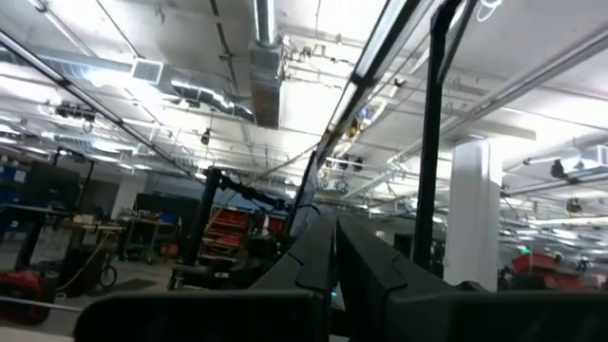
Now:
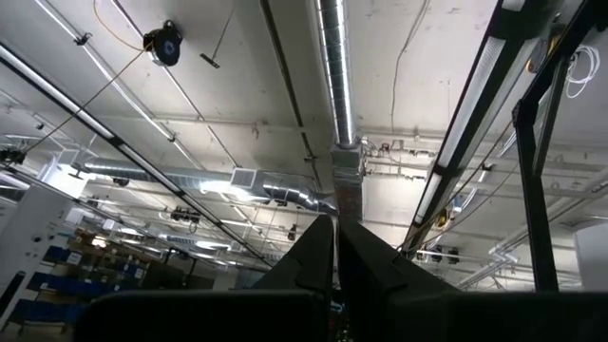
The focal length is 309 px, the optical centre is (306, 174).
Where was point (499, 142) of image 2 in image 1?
[410, 59]
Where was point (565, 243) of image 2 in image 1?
[445, 156]
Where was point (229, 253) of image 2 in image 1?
[135, 156]
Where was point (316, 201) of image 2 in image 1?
[232, 105]
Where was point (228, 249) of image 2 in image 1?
[134, 152]
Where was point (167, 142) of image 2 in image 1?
[35, 12]
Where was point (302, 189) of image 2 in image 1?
[217, 90]
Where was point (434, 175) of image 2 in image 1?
[351, 85]
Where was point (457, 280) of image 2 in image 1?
[358, 186]
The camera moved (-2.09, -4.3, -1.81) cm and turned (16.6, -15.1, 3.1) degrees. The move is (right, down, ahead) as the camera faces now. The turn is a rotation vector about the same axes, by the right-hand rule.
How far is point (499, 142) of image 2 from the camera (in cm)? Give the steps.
In image 1: (410, 59)
Lens distortion: small
With the camera's turn undone = (410, 59) rotated by (-16.6, 15.1, -3.1) degrees = (496, 138)
Shift in y = 138 - 142 = -4 px, too small to triangulate
Estimated depth ≈ 241.7 cm
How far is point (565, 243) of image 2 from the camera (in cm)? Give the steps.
In image 1: (445, 156)
Lens distortion: small
With the camera's turn undone = (445, 156) rotated by (-16.6, 15.1, -3.1) degrees = (566, 241)
Shift in y = 241 - 243 = -2 px, too small to triangulate
Estimated depth ≈ 336.7 cm
